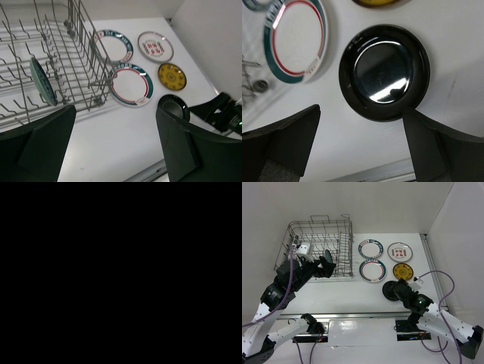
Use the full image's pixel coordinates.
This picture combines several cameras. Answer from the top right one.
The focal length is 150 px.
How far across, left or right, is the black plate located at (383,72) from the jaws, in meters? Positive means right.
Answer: 0.033
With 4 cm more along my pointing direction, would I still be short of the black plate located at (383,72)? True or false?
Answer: true
